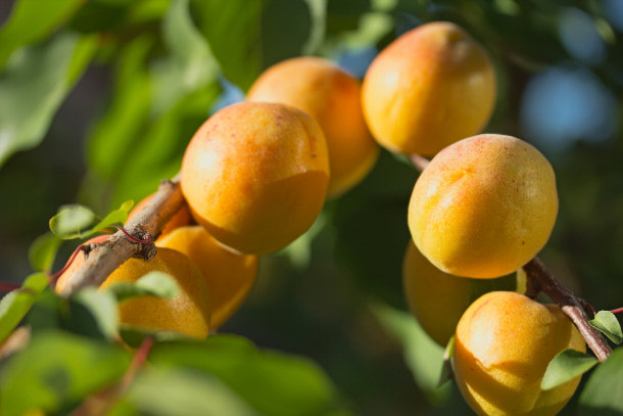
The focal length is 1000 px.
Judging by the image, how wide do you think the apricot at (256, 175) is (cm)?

About 4.5 centimeters.

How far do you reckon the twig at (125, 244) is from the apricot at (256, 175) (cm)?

Looks like 4.7 centimeters.

